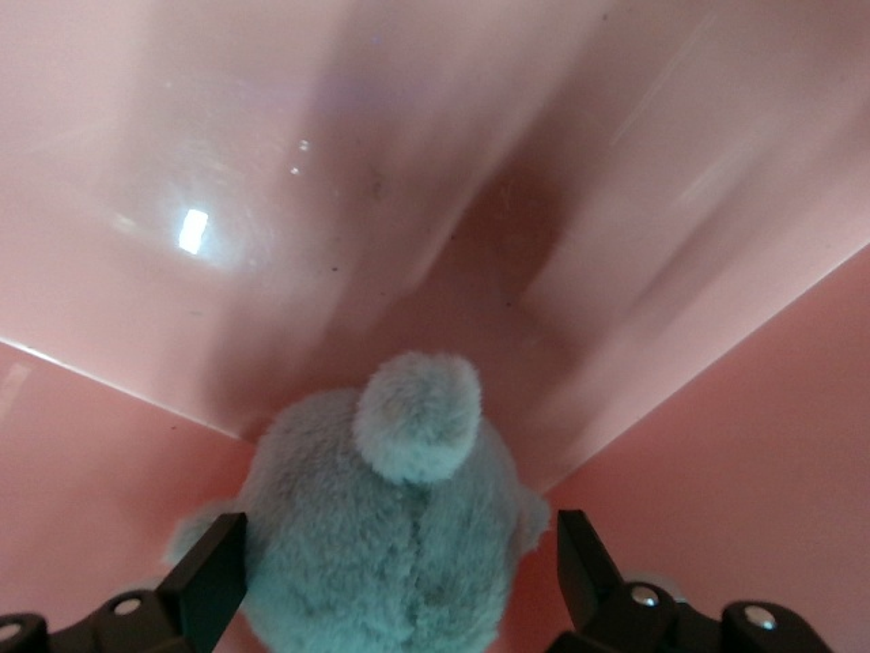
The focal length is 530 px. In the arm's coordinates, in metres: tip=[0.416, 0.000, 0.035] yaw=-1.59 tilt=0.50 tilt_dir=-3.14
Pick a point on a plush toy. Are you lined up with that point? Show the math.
Plush toy: at (394, 520)
Spot straight below the gripper: (403, 520)
Offset right in the picture ≈ 0.000 m
Offset up in the picture ≈ 0.023 m
Picture right, in the arm's axes = (cos(yaw), sin(yaw)) = (cos(-1.59), sin(-1.59)) = (-0.019, -1.000)
Picture up, in the arm's axes = (-sin(yaw), cos(yaw)) = (1.000, -0.019)
Move = offset right · picture right + offset up · picture up = 0.000 · (-0.019, -1.000) + 0.023 · (1.000, -0.019) = (0.023, 0.000) m
New position = tip + move = (0.416, 0.000) + (0.023, 0.000) = (0.439, 0.000) m
Distance to move = √(0.023² + 0.000²) = 0.023 m
Lined up (within 0.02 m)? 0.023 ≥ 0.02, so no
